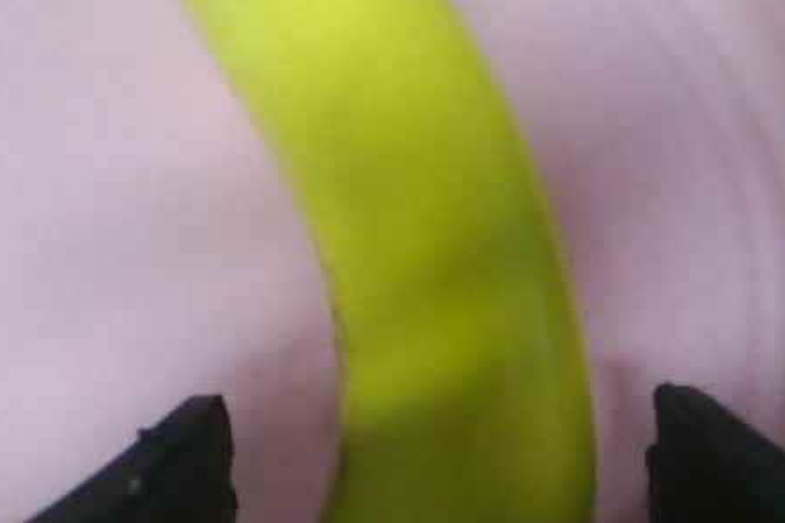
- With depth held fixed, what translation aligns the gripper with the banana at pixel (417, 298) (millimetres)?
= 2 to the left and 14 up
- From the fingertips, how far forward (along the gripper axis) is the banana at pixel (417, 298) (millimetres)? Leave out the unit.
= 32
